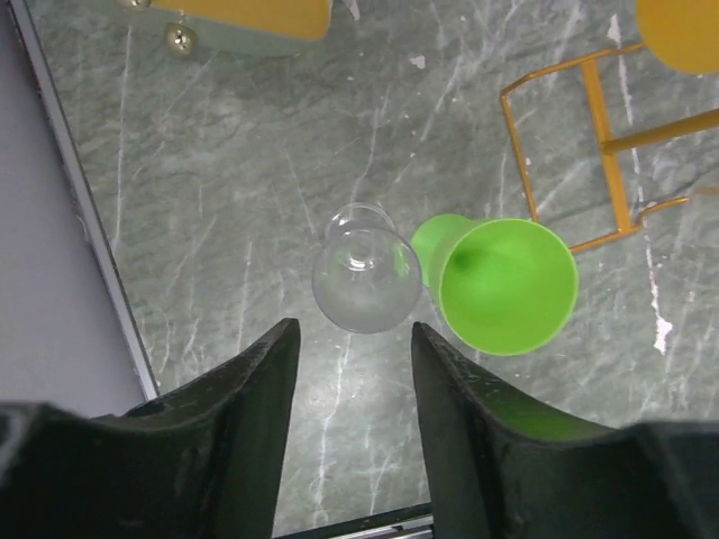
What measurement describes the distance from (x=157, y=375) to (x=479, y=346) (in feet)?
1.080

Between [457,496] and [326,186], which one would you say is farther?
[326,186]

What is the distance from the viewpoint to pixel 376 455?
456 mm

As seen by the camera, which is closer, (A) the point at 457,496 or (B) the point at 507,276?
(A) the point at 457,496

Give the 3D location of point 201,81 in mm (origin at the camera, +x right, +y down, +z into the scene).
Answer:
(-141, -172, 393)

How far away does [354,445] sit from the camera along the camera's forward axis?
454mm

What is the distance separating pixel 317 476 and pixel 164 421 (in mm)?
433

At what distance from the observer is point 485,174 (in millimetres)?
411

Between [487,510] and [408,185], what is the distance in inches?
14.11

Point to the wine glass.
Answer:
[365, 275]

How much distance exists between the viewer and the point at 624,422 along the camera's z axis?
454 mm

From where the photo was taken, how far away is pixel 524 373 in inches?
17.46

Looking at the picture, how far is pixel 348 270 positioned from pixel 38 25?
39.0 cm

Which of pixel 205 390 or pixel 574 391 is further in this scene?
pixel 574 391

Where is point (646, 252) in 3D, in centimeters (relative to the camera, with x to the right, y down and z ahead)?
(28.1, -2.0, 42.5)

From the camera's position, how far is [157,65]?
39.0 cm

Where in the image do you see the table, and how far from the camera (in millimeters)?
[225, 168], 406 millimeters

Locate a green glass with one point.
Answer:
[506, 286]

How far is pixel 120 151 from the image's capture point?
1.319 ft

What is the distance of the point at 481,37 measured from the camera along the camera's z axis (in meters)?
0.391
